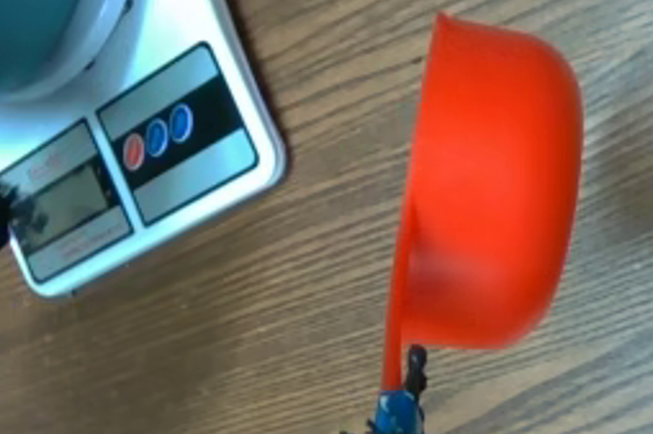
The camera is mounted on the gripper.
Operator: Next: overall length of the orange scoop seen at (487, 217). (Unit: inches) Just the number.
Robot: 2.2
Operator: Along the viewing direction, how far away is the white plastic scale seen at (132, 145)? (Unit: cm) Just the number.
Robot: 35.5
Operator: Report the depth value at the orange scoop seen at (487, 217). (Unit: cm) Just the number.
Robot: 13.6
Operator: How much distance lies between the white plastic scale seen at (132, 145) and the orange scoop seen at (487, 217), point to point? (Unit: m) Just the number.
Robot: 0.257
